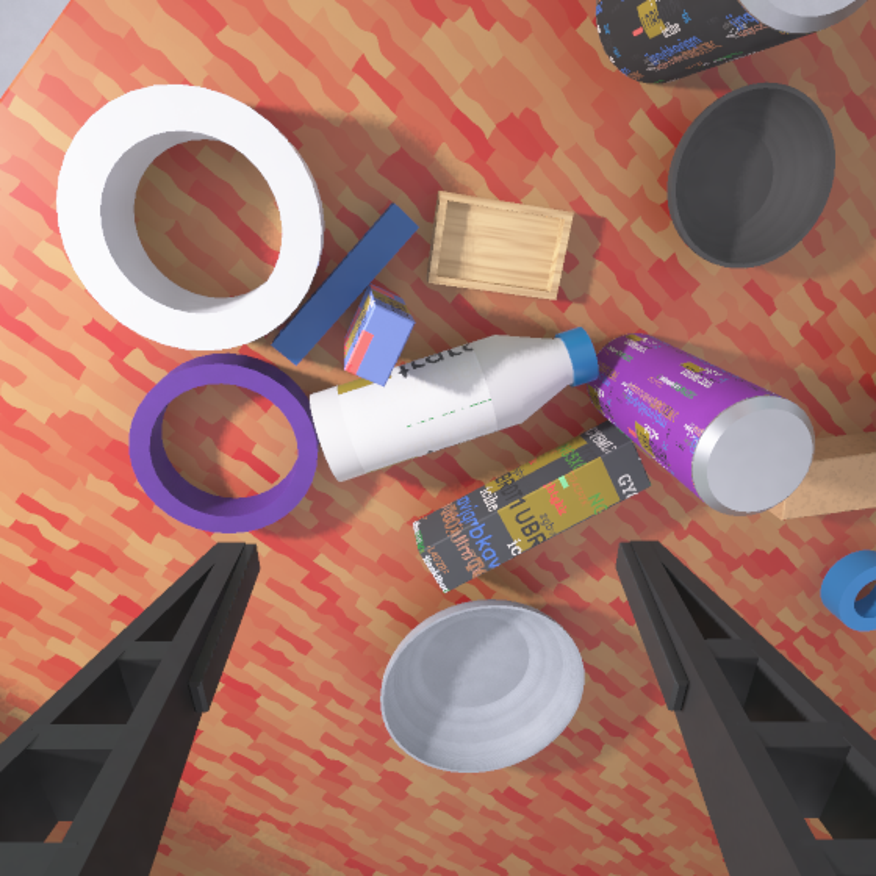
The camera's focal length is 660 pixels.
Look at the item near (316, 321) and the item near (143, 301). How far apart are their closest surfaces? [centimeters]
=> 0.4
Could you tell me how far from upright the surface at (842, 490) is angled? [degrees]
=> 90
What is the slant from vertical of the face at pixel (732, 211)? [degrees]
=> 90
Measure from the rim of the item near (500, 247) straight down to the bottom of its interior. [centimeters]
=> 0.8
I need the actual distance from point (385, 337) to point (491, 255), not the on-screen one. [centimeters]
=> 9.6
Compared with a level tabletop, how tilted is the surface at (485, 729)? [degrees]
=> 36
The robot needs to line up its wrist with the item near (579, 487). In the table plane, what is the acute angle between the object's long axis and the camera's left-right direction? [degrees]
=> 27
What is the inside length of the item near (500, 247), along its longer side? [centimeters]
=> 6.3
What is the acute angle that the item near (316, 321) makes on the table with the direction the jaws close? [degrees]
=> 46
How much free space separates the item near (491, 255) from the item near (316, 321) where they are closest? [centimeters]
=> 0.9
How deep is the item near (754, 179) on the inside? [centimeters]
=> 2.3
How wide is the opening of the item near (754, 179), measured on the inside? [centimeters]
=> 8.3
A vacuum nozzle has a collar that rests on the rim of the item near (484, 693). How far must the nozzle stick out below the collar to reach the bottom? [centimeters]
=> 2.9
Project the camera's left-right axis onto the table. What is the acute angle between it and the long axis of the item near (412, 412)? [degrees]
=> 17
